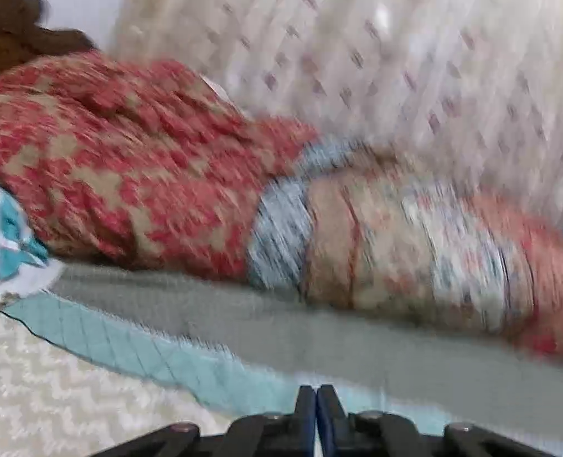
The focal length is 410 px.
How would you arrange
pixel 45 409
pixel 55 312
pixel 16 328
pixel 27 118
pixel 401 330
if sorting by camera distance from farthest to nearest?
pixel 27 118 > pixel 401 330 > pixel 55 312 > pixel 16 328 > pixel 45 409

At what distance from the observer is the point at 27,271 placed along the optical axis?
517mm

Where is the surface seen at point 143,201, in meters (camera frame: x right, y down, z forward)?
(-0.208, -0.045, 0.601)

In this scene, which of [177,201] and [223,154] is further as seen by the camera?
[223,154]

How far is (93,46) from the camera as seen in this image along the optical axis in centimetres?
104.7

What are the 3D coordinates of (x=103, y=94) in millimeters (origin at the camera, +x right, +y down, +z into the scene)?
(-375, -293, 786)

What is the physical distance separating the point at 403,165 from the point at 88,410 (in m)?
0.77

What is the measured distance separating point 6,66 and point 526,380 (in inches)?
46.38

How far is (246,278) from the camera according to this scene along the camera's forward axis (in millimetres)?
572

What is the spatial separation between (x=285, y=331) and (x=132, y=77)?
72.5 centimetres

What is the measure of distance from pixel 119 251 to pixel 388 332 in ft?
1.33

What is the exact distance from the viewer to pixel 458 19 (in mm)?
1058

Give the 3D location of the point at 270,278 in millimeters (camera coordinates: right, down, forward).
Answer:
(-15, 68, 570)

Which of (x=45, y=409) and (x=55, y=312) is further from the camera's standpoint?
(x=55, y=312)

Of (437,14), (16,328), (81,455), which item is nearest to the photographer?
(81,455)

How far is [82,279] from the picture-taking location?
520mm

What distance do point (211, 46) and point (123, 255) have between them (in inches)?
34.55

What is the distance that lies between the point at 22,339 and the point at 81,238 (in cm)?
21.2

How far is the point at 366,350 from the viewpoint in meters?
0.50

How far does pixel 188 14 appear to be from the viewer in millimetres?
1180

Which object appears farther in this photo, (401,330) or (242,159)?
(242,159)

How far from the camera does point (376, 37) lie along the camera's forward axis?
3.638 ft

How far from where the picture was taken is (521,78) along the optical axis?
3.509 ft
